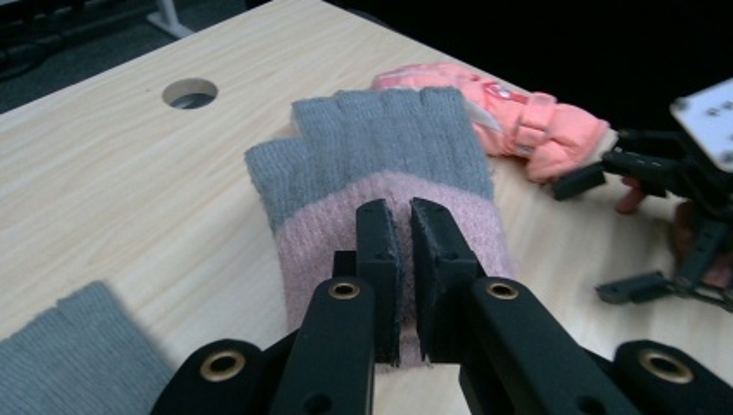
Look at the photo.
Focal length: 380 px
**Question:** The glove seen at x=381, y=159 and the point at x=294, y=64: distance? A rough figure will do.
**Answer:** 30cm

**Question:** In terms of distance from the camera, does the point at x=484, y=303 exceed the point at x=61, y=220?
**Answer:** No

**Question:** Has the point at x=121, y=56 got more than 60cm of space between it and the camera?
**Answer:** Yes

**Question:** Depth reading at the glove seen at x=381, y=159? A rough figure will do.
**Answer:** 15cm

